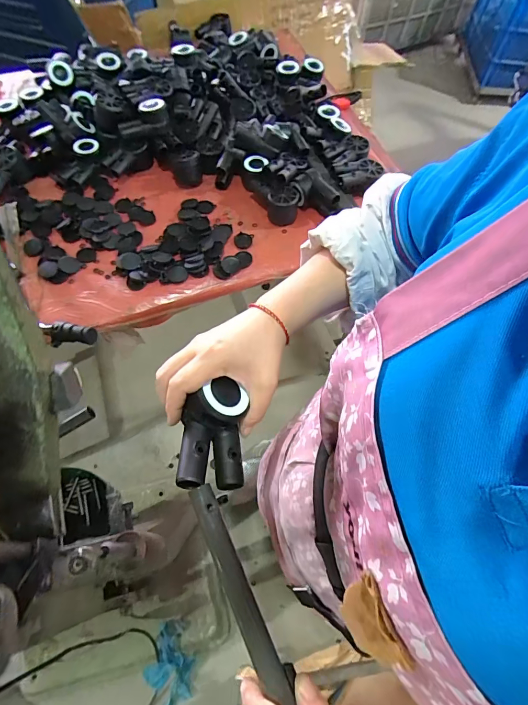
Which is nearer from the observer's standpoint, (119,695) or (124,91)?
(124,91)

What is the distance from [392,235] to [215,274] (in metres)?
0.359

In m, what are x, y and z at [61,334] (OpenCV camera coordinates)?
(-0.294, -0.026, 0.537)

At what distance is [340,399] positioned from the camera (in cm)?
28.8

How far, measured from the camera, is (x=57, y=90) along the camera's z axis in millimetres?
829

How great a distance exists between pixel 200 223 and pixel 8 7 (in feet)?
6.850

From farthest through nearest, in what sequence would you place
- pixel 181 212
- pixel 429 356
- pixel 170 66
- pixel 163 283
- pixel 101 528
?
pixel 170 66 → pixel 181 212 → pixel 163 283 → pixel 101 528 → pixel 429 356

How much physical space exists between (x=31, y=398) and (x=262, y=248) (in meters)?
0.586

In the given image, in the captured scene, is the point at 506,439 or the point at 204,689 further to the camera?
the point at 204,689

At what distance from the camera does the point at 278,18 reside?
1206 mm

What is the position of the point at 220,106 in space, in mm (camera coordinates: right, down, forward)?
(-98, -551, 836)

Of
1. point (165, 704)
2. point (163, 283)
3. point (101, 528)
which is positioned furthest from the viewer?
point (165, 704)

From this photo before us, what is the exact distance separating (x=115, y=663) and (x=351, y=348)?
121.2 centimetres

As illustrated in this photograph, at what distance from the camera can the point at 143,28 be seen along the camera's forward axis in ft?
3.421

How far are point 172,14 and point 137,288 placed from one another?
88.3 cm

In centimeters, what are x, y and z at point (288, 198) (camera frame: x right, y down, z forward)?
(4.6, -29.0, 70.3)

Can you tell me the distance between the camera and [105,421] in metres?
1.374

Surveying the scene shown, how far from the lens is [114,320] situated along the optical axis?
62.9 cm

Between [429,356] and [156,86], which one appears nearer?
[429,356]

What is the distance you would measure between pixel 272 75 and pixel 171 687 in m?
1.631

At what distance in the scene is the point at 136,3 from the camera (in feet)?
6.573

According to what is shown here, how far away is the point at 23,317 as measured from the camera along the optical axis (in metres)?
0.166

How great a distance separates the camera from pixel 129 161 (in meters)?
0.746
